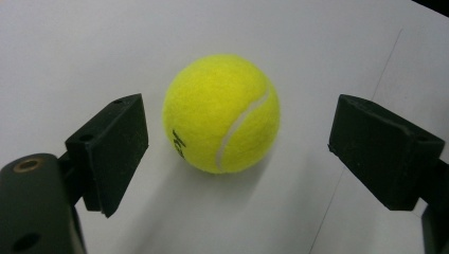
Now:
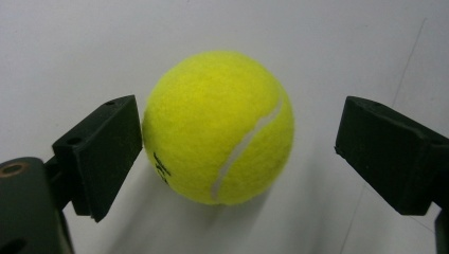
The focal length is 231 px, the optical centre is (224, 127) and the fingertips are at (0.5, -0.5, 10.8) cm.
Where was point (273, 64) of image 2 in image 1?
[268, 69]
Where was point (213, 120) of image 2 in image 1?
[217, 103]
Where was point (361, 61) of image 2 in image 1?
[345, 65]
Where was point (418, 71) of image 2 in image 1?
[394, 74]
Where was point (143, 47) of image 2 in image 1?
[158, 53]
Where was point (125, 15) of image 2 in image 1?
[142, 27]
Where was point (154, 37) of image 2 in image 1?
[167, 45]
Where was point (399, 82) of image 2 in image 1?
[377, 82]
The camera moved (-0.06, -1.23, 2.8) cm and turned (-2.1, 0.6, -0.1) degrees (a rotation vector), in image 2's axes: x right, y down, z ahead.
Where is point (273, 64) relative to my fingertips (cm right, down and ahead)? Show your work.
Same point in image 1: (268, 69)
Lens distortion: small
Corrected for the turn = (268, 69) rotated by (2.1, -0.6, 0.1) degrees = (266, 60)
Disparity in x = 266 − 273 = -7 px, too small to triangulate
Depth ≈ 16.9 cm
Right of the camera = (x − centre x) × depth / focal length = (273 − 224) × 16.9 / 231 = 3.6 cm
Down from the camera = (y − centre y) × depth / focal length = (64 − 127) × 16.9 / 231 = -4.6 cm
From the fingertips = (right, down, depth) − fingertips = (3.6, -4.6, 16.9) − (0.5, -0.5, 10.8) = (3.1, -4.1, 6.1) cm
Would the fingertips close on that exact spot? no
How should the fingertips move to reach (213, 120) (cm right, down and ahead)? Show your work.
Same point in image 1: (217, 103)
Lens distortion: small
Corrected for the turn = (217, 103) rotated by (2.1, -0.6, 0.1) degrees = (215, 94)
Disparity in y = 94 − 120 = -26 px
Pixels from centre = 94 − 127 = -33 px
Depth = (focal length × move down − pixels from centre × move ahead) / disparity = (231 × (-1.23) − (-33) × 2.8) / (-26) = (-284.13 − (-92.4)) / (-26) = -191.73 / (-26) = 7.4 cm
Right of the camera = (x − centre x) × depth / focal length = (213 − 224) × 7.4 / 231 = -0.4 cm
Down from the camera = (y − centre y) × depth / focal length = (120 − 127) × 7.4 / 231 = -0.2 cm
From the fingertips = (right, down, depth) − fingertips = (-0.4, -0.2, 7.4) − (0.5, -0.5, 10.8) = (-0.9, 0.3, -3.4) cm
Would the fingertips close on that exact spot? maybe
